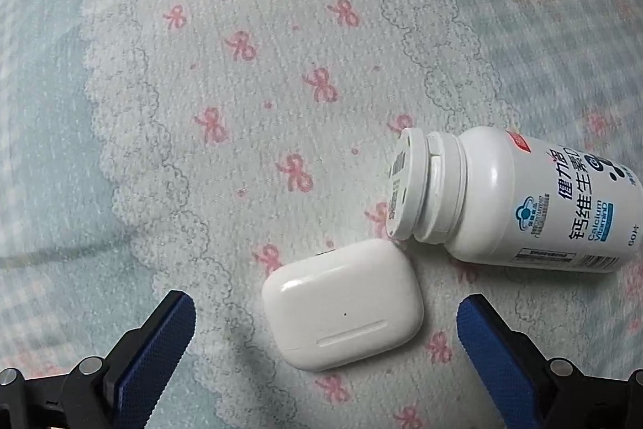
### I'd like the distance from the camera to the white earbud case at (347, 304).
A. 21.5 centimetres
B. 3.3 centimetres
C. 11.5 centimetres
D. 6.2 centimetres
C.

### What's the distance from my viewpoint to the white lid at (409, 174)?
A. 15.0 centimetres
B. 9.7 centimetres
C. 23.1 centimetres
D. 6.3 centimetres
B.

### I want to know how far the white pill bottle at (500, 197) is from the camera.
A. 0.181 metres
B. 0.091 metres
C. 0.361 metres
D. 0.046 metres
B.

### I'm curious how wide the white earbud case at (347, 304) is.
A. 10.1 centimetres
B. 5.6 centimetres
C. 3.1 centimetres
B.

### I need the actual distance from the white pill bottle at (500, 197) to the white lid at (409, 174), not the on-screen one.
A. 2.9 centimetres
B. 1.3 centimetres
A.

